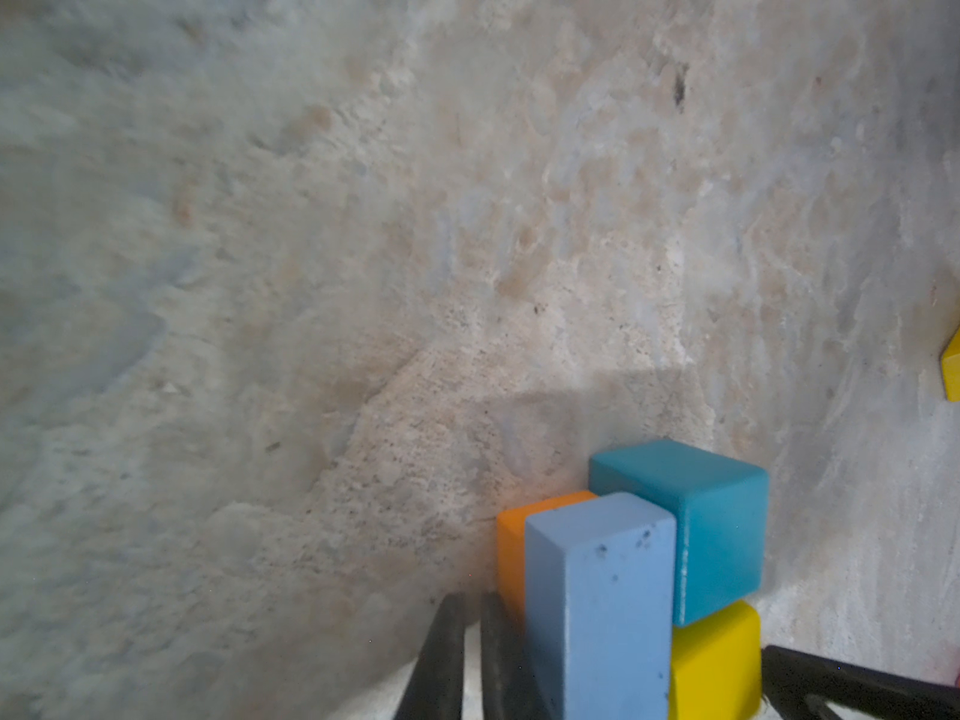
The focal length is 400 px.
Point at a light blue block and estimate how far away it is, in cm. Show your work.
Position in the image: (599, 546)
Edge pixels: (525, 606), (672, 606)
Span in pixels = 672 − 525 = 147 px
True span ≈ 3.0 cm
Depth = focal length × true span ÷ span in pixels = 400 × 3.0 ÷ 147 = 8.2 cm
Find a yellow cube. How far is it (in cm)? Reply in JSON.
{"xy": [715, 666], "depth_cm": 9.5}
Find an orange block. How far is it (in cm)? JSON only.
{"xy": [511, 521], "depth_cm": 9.6}
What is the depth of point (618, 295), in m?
0.109
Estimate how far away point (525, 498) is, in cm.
10.3
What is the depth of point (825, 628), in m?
0.180
